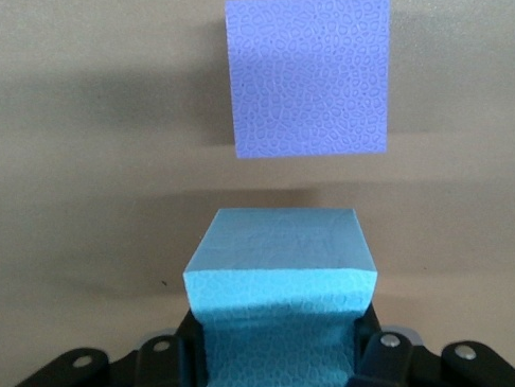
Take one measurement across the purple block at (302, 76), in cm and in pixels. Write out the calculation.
Physical span ≈ 5.6 cm
Endpoints: (230, 79), (386, 74)
Span in the image = √((386 − 230)² + (79 − 74)²) = 156 px
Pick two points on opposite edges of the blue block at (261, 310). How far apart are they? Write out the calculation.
Physical span ≈ 5.4 cm
Endpoints: (192, 310), (363, 310)
Span in the image = 363 − 192 = 171 px
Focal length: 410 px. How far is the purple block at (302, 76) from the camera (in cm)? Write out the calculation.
Distance from the camera = focal length × physical span ÷ span in the image = 410 × 5.6 ÷ 156 = 14.7 cm
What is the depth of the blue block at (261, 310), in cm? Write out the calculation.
Distance from the camera = focal length × physical span ÷ span in the image = 410 × 5.4 ÷ 171 = 12.9 cm
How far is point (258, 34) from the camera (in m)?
0.143
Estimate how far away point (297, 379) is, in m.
0.131
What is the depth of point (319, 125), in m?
0.151
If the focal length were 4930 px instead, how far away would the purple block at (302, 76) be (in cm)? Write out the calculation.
Distance from the camera = focal length × physical span ÷ span in the image = 4930 × 5.6 ÷ 156 = 177.0 cm
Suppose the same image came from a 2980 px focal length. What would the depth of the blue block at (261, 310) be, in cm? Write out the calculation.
Distance from the camera = focal length × physical span ÷ span in the image = 2980 × 5.4 ÷ 171 = 94.1 cm
